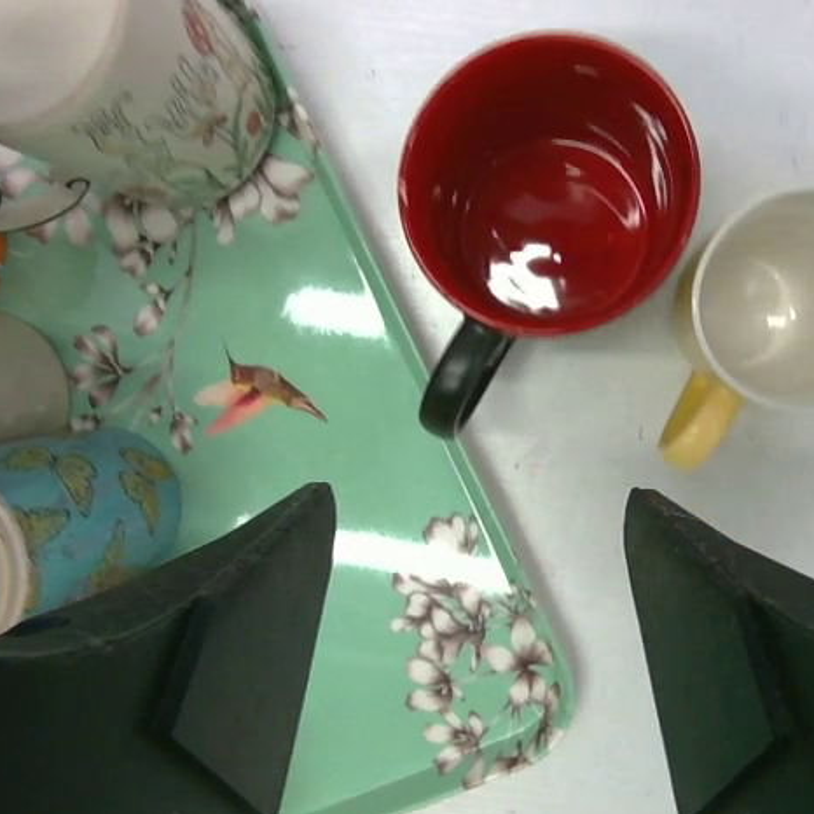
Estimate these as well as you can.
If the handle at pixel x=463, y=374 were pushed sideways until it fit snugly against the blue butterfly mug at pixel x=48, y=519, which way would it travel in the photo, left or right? left
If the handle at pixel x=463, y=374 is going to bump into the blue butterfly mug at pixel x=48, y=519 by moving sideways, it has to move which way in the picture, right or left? left
